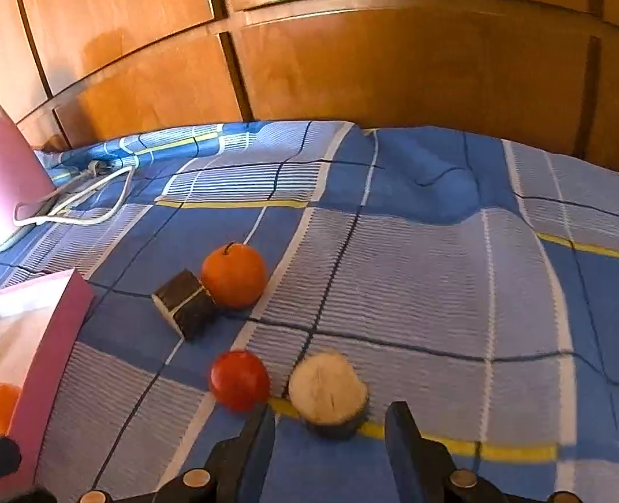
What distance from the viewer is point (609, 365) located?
0.133 m

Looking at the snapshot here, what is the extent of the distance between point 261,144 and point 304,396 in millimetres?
316

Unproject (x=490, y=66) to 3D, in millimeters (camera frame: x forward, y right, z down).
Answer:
(291, 175, -197)

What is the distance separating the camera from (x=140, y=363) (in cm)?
19.1

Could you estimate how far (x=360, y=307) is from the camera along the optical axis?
195 mm

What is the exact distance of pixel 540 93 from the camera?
0.934ft

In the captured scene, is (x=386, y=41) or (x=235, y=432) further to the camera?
(x=386, y=41)

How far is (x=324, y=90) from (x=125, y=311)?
0.987 feet

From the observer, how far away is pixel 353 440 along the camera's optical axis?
0.138 m

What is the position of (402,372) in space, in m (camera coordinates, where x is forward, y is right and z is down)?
(0.160, 0.045, 0.058)

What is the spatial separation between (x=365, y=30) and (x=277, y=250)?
25.2 cm

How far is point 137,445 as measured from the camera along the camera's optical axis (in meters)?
0.148

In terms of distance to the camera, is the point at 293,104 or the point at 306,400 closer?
the point at 306,400

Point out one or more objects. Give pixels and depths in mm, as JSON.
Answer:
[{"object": "wooden headboard", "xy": [394, 74], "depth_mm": 335}, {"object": "red tomato", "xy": [239, 380], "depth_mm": 150}]

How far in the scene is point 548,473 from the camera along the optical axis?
0.323 ft

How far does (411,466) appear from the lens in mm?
74

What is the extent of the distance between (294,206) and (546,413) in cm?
22.4

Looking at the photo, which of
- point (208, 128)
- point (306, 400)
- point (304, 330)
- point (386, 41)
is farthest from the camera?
point (208, 128)
